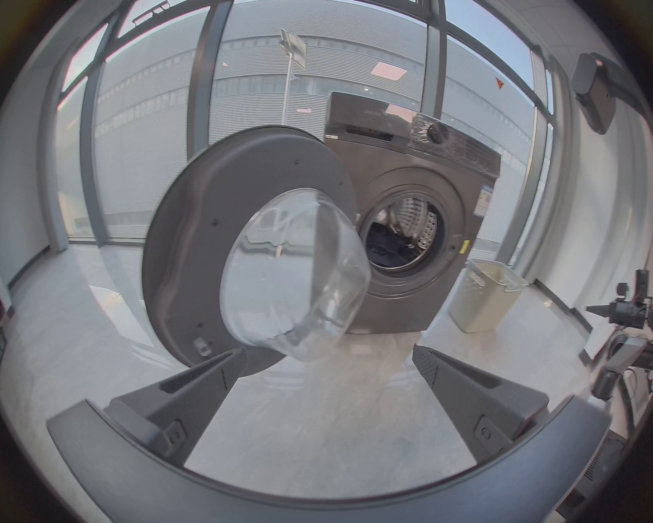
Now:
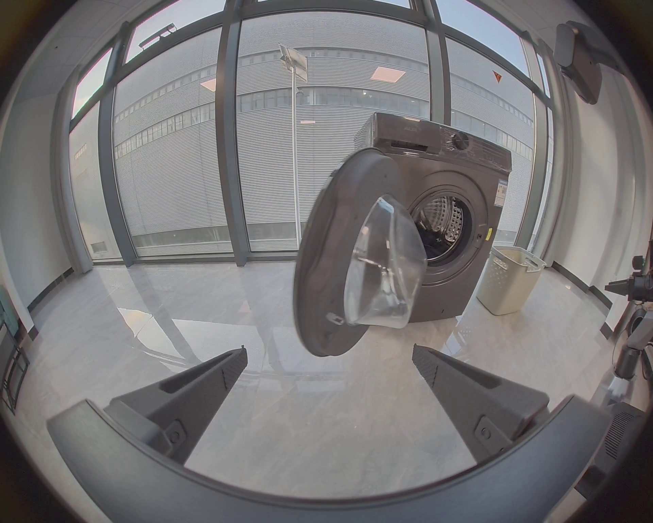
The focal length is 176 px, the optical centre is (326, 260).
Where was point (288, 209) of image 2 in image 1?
hidden
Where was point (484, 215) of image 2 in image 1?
[460, 224]
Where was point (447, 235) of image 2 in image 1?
[420, 241]
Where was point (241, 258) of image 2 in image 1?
hidden
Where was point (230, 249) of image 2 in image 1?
hidden
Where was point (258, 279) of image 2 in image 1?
hidden
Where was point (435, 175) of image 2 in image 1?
[402, 172]
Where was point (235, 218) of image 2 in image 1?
hidden
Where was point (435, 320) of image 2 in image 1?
[396, 333]
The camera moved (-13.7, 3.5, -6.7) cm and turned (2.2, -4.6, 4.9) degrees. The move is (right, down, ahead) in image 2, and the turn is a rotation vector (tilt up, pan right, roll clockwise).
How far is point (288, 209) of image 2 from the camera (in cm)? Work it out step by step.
Same point in image 1: hidden, so can't triangulate
Estimated depth ≈ 127.2 cm
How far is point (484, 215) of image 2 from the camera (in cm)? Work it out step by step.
Same point in image 1: (460, 224)
Lens distortion: too large to triangulate
Estimated depth ≈ 54.0 cm
